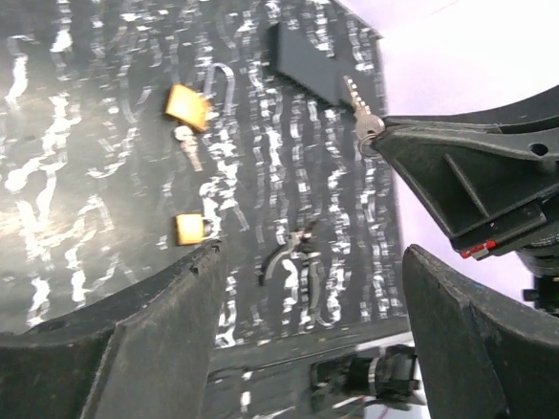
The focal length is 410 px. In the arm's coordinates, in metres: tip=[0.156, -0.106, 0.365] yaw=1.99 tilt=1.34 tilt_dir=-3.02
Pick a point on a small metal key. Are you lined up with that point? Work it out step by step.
Small metal key: at (184, 136)
Where the gripper would land if lowered straight down: (2, 299)
Offset right in the picture ≈ 0.158 m
Offset up in the picture ≈ 0.220 m
Picture right, in the arm's axes = (cos(yaw), sin(yaw)) = (cos(1.99), sin(1.99)) = (-0.407, 0.913)
Picture up, in the arm's axes = (-sin(yaw), cos(yaw)) = (-0.913, -0.407)
Move = offset right · picture right + offset up · picture up = 0.158 · (-0.407, 0.913) + 0.220 · (-0.913, -0.407) = (-0.265, 0.055) m
Goal = tip + move = (0.156, -0.106) + (-0.265, 0.055) = (-0.109, -0.051) m
Distance to move = √((-0.265)² + 0.055²) = 0.271 m
Lined up (within 0.02 m)? 0.271 ≥ 0.02, so no
